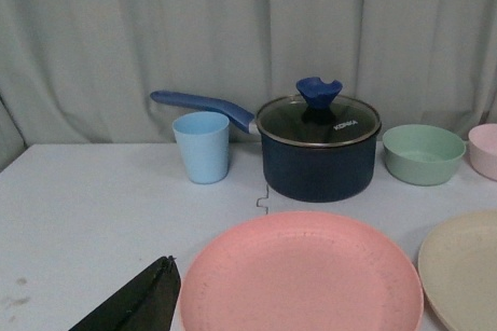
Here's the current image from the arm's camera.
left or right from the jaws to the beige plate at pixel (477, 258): right
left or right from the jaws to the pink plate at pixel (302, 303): left
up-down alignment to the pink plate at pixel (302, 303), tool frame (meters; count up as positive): -0.254
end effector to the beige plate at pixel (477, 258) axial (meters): 0.278
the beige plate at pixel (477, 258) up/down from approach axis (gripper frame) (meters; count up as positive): -0.247
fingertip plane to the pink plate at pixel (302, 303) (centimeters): 22.2
